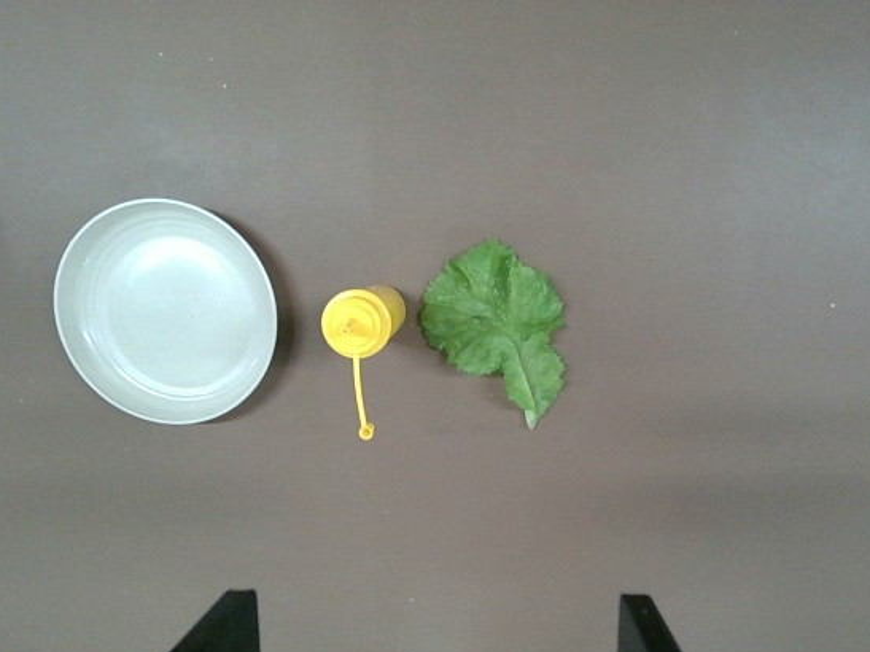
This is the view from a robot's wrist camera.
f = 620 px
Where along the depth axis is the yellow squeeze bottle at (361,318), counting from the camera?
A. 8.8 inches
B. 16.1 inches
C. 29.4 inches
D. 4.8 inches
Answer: B.
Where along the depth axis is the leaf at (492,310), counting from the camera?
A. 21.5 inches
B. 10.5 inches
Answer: A.
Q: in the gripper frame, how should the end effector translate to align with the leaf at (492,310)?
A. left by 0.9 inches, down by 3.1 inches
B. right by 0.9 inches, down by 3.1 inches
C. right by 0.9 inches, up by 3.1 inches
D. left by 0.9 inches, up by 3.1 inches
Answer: C.
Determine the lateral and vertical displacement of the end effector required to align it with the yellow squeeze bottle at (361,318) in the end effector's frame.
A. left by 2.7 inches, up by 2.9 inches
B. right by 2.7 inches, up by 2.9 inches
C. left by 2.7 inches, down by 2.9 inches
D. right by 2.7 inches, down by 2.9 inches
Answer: A.
